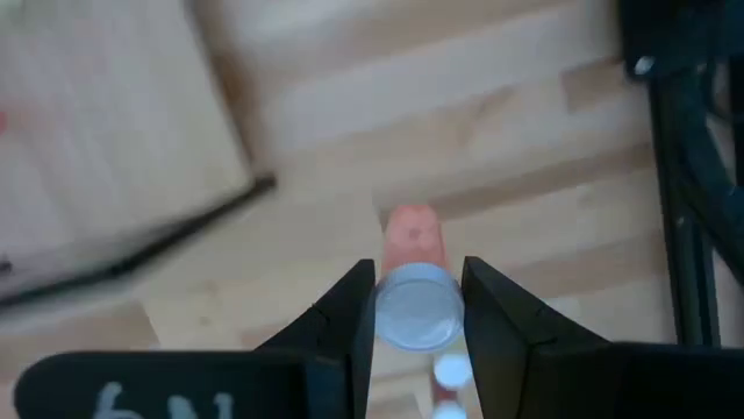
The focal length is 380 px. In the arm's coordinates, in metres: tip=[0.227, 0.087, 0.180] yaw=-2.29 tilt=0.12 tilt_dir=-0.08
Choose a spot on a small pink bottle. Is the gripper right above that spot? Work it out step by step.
Small pink bottle: at (415, 290)
Going straight down, the gripper lands at: (411, 276)
Gap right in the picture ≈ 0.000 m
Gap up in the picture ≈ 0.003 m
Picture right, in the arm's axes = (cos(yaw), sin(yaw)) = (cos(-2.29), sin(-2.29)) = (-0.659, -0.752)
Picture up, in the arm's axes = (-sin(yaw), cos(yaw)) = (0.752, -0.659)
Move = gap right × picture right + gap up × picture up = 0.000 × (-0.659, -0.752) + 0.003 × (0.752, -0.659) = (0.002, -0.002) m
New position = tip + move = (0.227, 0.087) + (0.002, -0.002) = (0.229, 0.085) m
Distance to move = √(0.002² + (-0.002)²) = 0.003 m
Lined up (within 0.02 m)? 0.003 < 0.02, so yes
